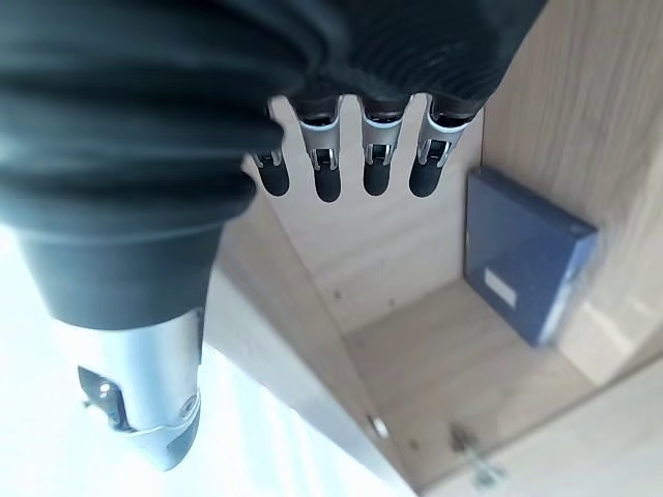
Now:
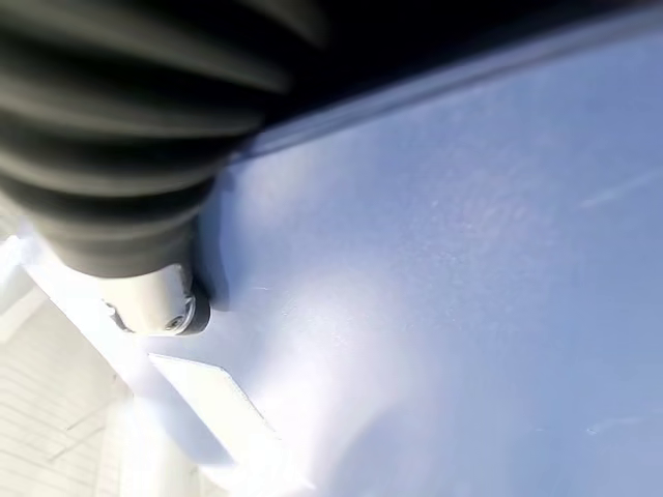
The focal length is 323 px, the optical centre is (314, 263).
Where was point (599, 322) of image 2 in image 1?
out of view
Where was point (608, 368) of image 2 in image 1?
out of view
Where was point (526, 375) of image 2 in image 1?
out of view
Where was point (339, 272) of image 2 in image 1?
out of view
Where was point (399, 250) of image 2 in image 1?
out of view
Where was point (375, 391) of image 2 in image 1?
out of view
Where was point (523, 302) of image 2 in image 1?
out of view
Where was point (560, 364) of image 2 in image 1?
out of view
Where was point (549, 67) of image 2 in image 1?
out of view
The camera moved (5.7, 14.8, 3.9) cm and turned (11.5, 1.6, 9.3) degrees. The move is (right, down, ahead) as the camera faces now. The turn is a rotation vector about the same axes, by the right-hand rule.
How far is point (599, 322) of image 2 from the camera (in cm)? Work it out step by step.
Match in image 1: out of view, so can't triangulate
Depth by eye ≈ 6.2 cm
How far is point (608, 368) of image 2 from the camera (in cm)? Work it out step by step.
Match in image 1: out of view, so can't triangulate
Depth by eye ≈ 6.6 cm
